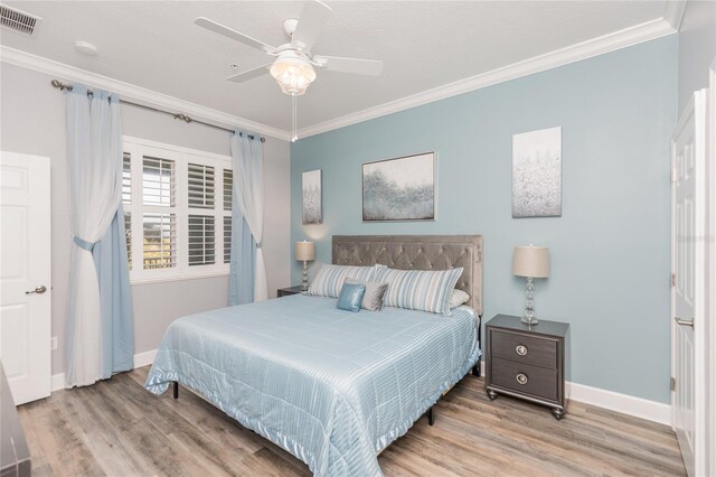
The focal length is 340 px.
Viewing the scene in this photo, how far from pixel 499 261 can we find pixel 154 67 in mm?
3657

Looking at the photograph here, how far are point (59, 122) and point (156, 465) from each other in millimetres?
3063

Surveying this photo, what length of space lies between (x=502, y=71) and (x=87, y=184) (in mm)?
4008

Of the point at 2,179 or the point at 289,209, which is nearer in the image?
the point at 2,179

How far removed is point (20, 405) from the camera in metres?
2.80

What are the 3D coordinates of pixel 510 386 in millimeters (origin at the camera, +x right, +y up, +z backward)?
(1239, -1203, -2783)

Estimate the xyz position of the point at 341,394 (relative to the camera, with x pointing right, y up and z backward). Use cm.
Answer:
(-8, -78, -171)

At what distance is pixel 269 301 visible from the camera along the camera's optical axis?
3.51 meters

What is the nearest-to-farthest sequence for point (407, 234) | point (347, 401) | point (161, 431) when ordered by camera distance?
point (347, 401)
point (161, 431)
point (407, 234)

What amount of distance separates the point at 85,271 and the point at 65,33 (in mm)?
1966

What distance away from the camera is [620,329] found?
2.69 metres

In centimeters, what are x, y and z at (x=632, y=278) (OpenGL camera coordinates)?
(211, -31, -264)

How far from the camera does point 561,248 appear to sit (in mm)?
2938

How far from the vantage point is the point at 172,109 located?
12.8 ft

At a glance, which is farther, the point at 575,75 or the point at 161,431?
the point at 575,75

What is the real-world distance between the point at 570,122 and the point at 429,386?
2433 mm

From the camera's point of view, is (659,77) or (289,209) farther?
(289,209)

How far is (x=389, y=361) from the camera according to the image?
2.03m

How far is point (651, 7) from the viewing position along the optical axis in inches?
90.9

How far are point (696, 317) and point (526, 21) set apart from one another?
2.14 meters

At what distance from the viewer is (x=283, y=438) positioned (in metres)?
1.96

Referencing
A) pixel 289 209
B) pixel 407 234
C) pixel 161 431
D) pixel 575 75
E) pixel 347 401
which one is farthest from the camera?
pixel 289 209

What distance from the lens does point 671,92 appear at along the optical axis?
2.49 m
